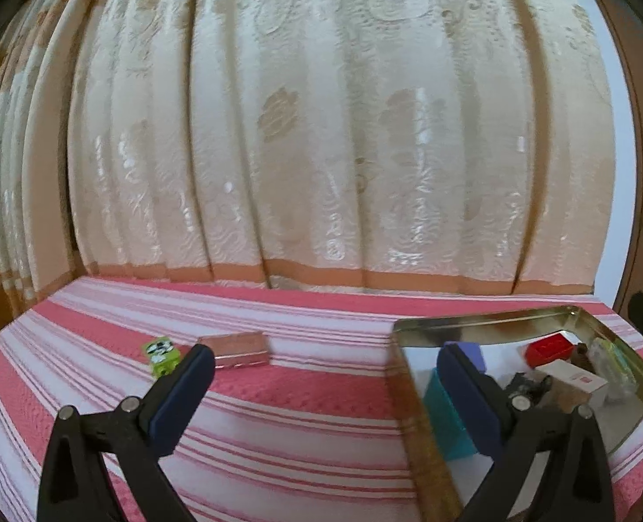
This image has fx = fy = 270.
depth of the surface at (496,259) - 0.367 m.
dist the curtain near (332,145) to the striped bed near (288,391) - 0.290 m.
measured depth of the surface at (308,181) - 0.355 m.
